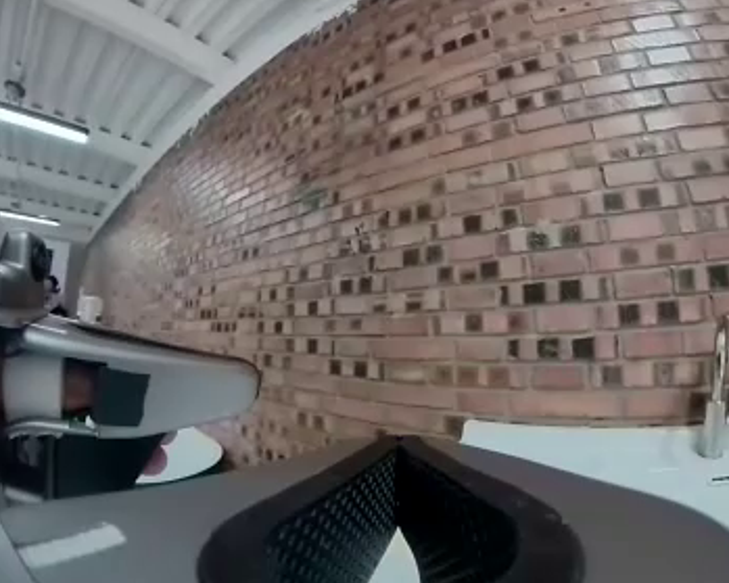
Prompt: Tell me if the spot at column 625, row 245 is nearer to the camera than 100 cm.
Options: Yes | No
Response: Yes

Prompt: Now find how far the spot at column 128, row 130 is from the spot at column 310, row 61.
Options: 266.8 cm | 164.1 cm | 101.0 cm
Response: 266.8 cm

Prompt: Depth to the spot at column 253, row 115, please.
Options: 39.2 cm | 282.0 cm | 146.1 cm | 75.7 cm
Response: 146.1 cm

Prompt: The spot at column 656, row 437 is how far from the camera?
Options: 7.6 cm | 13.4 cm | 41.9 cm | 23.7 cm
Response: 41.9 cm

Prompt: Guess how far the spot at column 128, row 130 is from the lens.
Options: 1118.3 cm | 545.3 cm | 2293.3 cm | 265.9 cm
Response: 265.9 cm

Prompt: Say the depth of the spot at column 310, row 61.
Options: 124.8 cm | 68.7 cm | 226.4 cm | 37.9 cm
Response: 124.8 cm

